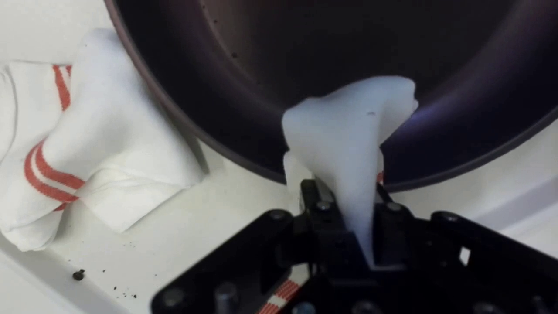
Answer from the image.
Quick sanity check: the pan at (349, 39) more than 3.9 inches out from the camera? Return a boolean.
True
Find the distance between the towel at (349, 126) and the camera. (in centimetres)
15.0 centimetres, roughly.
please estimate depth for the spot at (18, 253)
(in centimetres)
31.9 centimetres.
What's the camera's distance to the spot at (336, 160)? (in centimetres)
It's 14.8 centimetres away.
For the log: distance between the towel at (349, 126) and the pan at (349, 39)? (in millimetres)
The distance is about 119 millimetres.
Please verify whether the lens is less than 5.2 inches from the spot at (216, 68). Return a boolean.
False
